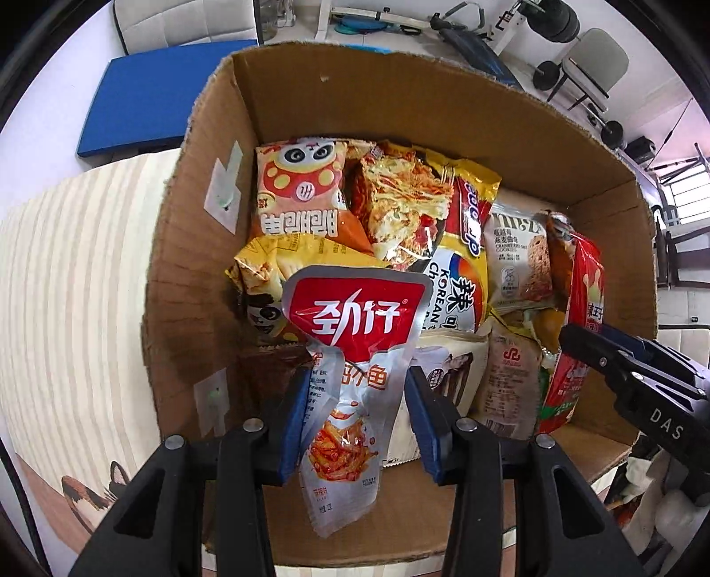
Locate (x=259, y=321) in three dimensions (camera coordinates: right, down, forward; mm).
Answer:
(-55, 12, 140)

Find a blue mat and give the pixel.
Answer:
[147, 93]

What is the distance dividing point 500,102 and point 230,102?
0.161 meters

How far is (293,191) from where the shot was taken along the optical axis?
0.147 m

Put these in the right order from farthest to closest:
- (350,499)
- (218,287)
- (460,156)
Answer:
(460,156) → (218,287) → (350,499)

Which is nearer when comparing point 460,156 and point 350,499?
point 350,499

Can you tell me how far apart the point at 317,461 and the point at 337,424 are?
19 mm

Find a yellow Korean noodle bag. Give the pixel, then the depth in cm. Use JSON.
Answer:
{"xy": [453, 275], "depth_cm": 16.5}

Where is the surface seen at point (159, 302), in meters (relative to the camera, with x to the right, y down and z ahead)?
(-0.079, 0.001, 0.084)

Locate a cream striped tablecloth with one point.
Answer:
[76, 284]

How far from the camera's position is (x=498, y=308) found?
190 mm

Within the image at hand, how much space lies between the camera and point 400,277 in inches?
3.98

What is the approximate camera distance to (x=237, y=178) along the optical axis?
142 millimetres

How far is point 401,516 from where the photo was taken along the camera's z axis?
0.117 meters

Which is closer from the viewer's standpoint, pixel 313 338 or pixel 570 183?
pixel 313 338

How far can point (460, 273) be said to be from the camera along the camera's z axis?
16.6 cm

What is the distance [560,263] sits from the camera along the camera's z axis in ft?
0.608

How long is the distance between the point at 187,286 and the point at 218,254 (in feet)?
0.111

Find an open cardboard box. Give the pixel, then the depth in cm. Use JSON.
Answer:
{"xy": [400, 102], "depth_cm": 13.5}

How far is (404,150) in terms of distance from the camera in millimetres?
173

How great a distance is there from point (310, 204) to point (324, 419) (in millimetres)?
113

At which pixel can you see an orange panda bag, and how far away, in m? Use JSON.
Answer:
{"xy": [302, 191], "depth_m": 0.147}
